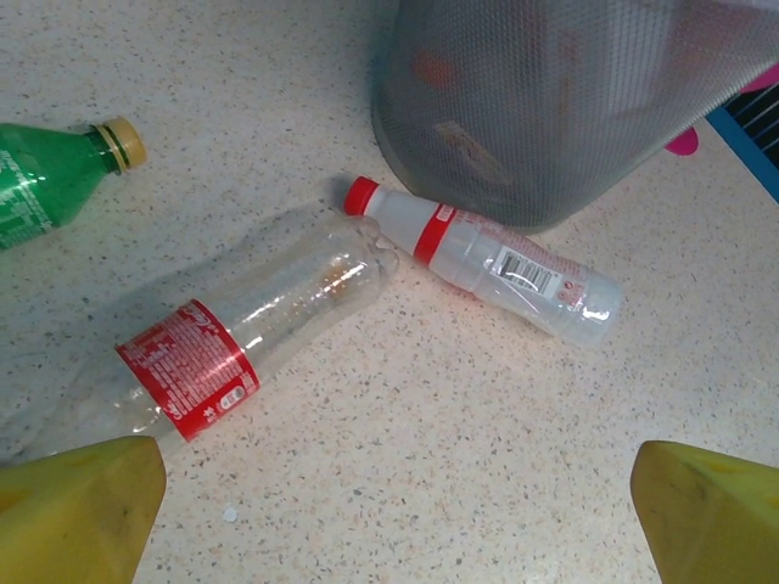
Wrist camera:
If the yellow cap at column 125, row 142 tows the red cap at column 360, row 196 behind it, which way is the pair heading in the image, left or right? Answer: Left
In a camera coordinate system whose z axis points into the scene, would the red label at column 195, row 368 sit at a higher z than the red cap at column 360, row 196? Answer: No
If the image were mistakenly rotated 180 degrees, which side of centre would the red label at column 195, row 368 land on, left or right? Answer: Right
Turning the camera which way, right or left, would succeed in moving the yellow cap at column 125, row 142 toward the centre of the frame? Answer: Left
